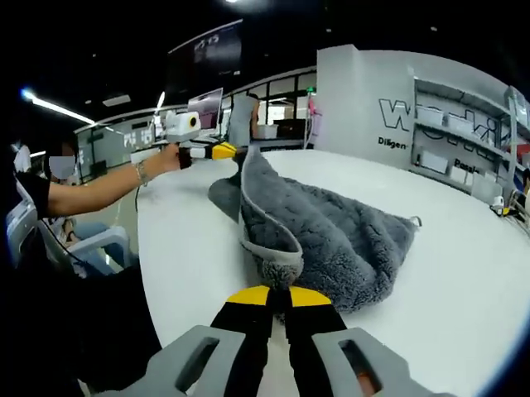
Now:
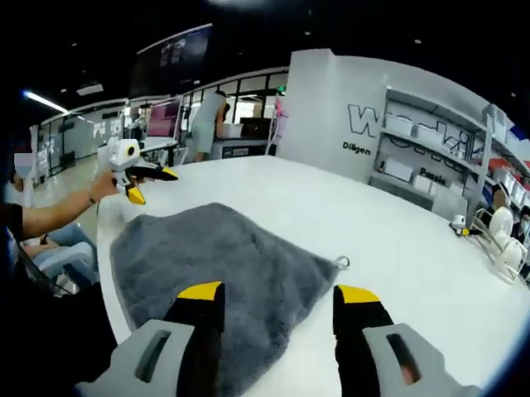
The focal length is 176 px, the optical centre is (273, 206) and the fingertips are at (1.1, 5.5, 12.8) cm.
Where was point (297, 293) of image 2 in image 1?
[389, 235]
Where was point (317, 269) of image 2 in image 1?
[398, 221]
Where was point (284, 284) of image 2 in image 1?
[375, 226]
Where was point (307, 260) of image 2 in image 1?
[386, 214]
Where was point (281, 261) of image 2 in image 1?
[364, 209]
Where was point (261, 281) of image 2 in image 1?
[350, 226]
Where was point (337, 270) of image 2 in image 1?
[414, 227]
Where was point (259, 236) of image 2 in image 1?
[333, 195]
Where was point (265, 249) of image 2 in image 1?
[344, 204]
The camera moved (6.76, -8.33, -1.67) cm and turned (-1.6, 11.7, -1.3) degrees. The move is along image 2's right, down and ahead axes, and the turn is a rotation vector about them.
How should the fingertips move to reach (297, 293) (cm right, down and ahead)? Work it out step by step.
Match in image 1: (389, 235)
Lens distortion: large, but it has little effect on this depth
With the camera's turn undone = (389, 235) rotated by (1.6, -11.7, 1.3) degrees = (342, 229)
Disparity in y = 229 - 293 = -64 px
Pixels from centre = 229 - 206 = 23 px
Depth = (focal length × move down - pixels from centre × move ahead) / disparity = (176 × (-8.33) - 23 × (-1.67)) / (-64) = (-1466.08 - (-38.41)) / (-64) = -1427.67 / (-64) = 22.3 cm
Right of the camera ≈ 3.3 cm
Down from the camera ≈ 12.2 cm
From the fingertips = (right, down, depth) - fingertips = (3.3, 12.2, 22.3) - (1.1, 5.5, 12.8) = (2.2, 6.7, 9.5) cm
Between the fingers? no
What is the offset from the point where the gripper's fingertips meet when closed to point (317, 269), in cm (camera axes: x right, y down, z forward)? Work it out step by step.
Match in image 1: (398, 221)
Lens distortion: large, but it has little effect on this depth
With the camera's turn undone = (398, 221) rotated by (1.6, -11.7, 1.3) degrees = (350, 217)
Disparity in y = 217 - 269 = -52 px
Pixels from centre = 217 - 206 = 11 px
Depth = (focal length × move down - pixels from centre × move ahead) / disparity = (176 × (-8.33) - 11 × (-1.67)) / (-52) = (-1466.08 - (-18.37)) / (-52) = -1447.71 / (-52) = 27.8 cm
Right of the camera ≈ 7.5 cm
Down from the camera ≈ 10.9 cm
From the fingertips = (right, down, depth) - fingertips = (7.5, 10.9, 27.8) - (1.1, 5.5, 12.8) = (6.4, 5.4, 15.0) cm
Between the fingers? no
